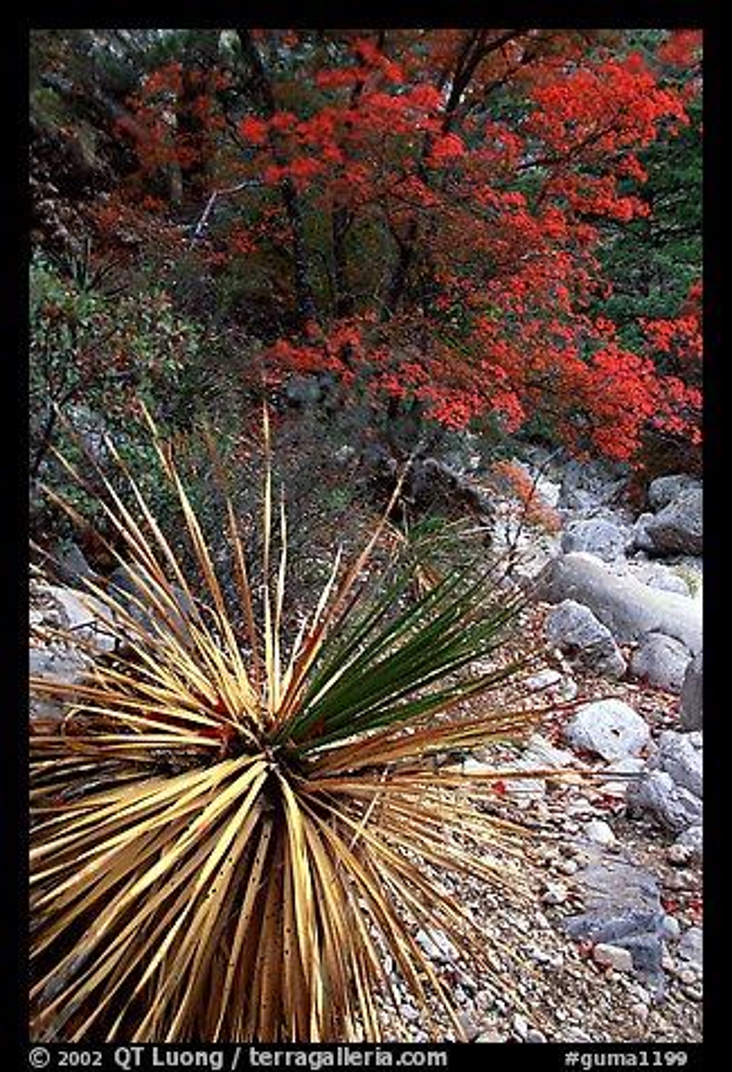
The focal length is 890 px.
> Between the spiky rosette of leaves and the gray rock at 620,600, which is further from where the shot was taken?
the gray rock
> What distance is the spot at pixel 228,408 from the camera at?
3.06 m
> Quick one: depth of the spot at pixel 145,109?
2.82 m
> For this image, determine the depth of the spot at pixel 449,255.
3.20 m
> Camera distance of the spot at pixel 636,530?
4.93 m
